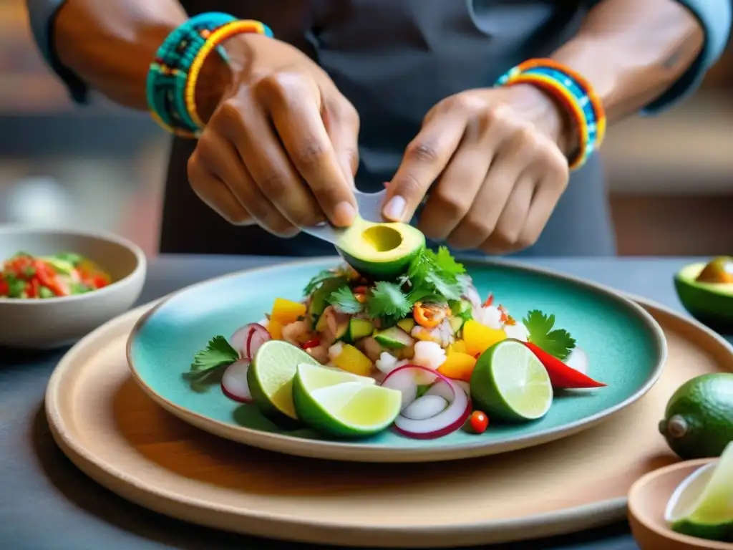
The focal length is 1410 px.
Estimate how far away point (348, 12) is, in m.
0.938
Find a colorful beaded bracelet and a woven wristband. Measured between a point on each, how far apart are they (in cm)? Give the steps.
Colorful beaded bracelet: pixel (188, 65), depth ≈ 82.7 cm
Woven wristband: pixel (568, 99), depth ≈ 83.4 cm
Offset across the image ≈ 22.4 cm
Depth offset = 83.4 - 82.7 = 0.7 cm
Distance = √(offset across the image² + depth offset²) = √(22.4² + 0.7²) = 22.4 cm
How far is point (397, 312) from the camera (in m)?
0.702
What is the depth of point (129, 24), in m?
0.903
